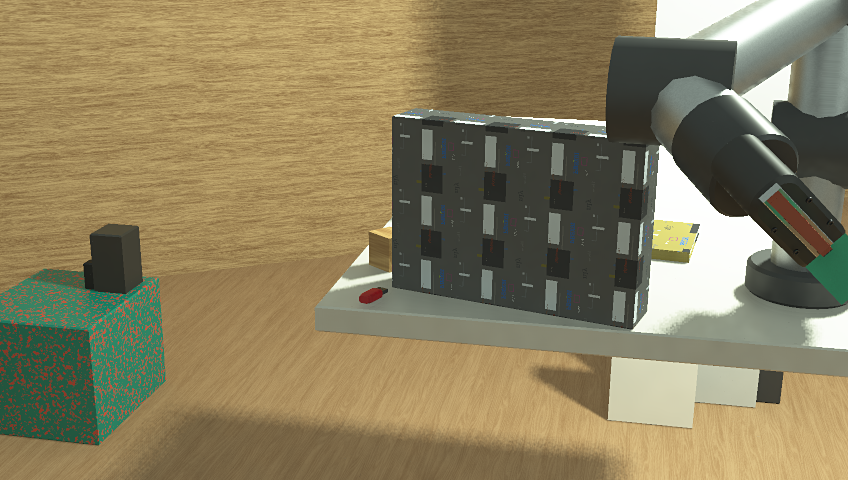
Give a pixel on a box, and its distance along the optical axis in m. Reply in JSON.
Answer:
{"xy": [523, 214], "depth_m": 1.110}

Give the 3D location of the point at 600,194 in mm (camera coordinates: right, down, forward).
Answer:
(178, -46, 1066)

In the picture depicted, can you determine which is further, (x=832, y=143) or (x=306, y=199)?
(x=306, y=199)

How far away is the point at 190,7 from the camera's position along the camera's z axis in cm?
363.6

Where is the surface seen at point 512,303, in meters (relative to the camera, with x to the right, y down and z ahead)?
(0.095, 0.069, 1.143)

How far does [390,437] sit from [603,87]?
2166 mm

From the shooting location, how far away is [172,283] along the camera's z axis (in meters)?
3.787

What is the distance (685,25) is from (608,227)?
5.555 feet

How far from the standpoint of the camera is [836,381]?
304.0cm

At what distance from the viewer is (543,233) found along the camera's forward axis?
110.5 centimetres

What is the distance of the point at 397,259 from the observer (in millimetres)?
1193

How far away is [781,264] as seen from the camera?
3.861 ft

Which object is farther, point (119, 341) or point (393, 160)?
point (119, 341)

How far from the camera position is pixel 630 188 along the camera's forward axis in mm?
1051

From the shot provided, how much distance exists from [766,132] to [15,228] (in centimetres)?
328.3

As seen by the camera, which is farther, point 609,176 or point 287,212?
point 287,212

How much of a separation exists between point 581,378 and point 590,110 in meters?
1.625

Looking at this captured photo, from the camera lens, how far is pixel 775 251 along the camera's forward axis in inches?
46.63
